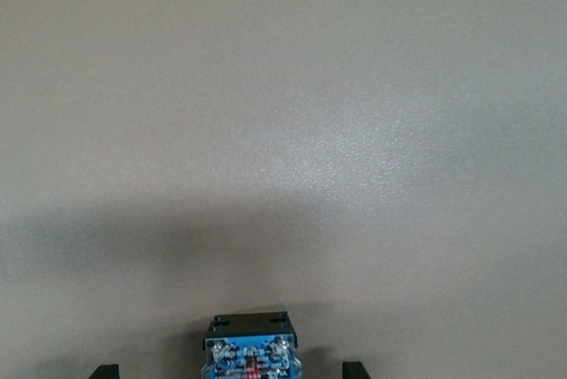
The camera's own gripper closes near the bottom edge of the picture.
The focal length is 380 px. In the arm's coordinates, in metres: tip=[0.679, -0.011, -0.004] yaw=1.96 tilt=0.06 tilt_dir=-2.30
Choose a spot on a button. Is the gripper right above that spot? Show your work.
Button: at (249, 372)
Spot straight below the gripper: (231, 369)
Error right in the image: about 0.009 m
Error up in the image: about 0.009 m
Image right, in the arm's axes = (cos(yaw), sin(yaw)) = (cos(1.96), sin(1.96)) = (-0.379, 0.925)
Image up, in the arm's axes = (-sin(yaw), cos(yaw)) = (-0.925, -0.379)
Move = error right * image right + error up * image up = 0.009 * (-0.379, 0.925) + 0.009 * (-0.925, -0.379) = (-0.012, 0.005) m
Goal = tip + move = (0.679, -0.011) + (-0.012, 0.005) = (0.667, -0.006) m
Length of the move = sqrt((-0.012)^2 + 0.005^2) = 0.013 m
Lined up (within 0.02 m)? 0.013 < 0.02, so yes
